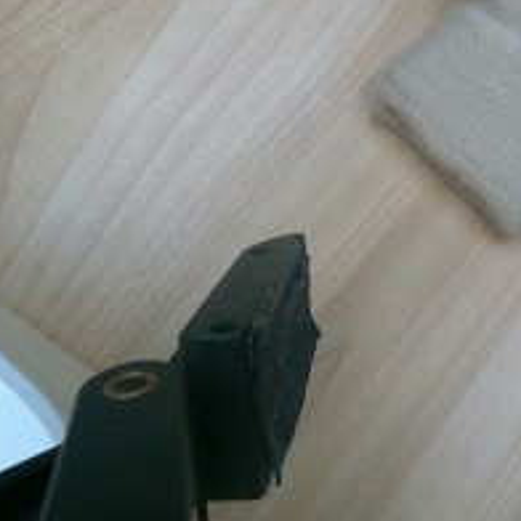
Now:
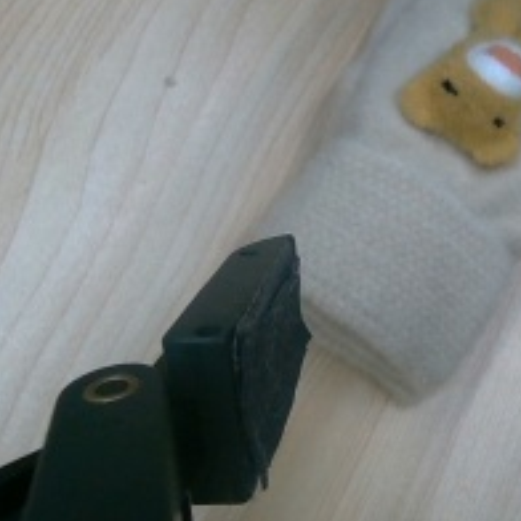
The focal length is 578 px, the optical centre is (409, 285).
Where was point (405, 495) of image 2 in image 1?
[486, 317]
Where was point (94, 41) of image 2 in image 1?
out of view
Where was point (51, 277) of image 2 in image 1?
[202, 51]
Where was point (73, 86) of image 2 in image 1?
out of view
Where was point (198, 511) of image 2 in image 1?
hidden
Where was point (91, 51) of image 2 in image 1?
out of view
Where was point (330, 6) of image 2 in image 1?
out of view
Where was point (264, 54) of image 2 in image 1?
out of view
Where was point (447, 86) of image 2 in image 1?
out of view
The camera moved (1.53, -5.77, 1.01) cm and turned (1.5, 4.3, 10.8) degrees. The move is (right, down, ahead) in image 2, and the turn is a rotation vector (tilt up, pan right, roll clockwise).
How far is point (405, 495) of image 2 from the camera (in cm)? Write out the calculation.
Match in image 1: (486, 317)
Lens distortion: small
Without the rotation = (486, 317) rotated by (-1.5, -4.3, -10.8) degrees = (449, 321)
Shift in y = 321 - 495 = -174 px
Pixels from centre = 321 - 285 = 36 px
Depth = (focal length × move down - pixels from centre × move ahead) / shift = (578 × (-5.77) - 36 × 1.01) / (-174) = (-3335.06 - 36.36) / (-174) = -3371.42 / (-174) = 19.4 cm
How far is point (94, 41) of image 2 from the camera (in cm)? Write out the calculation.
Match in image 1: out of view, so can't triangulate
Estimated depth ≈ 20.9 cm
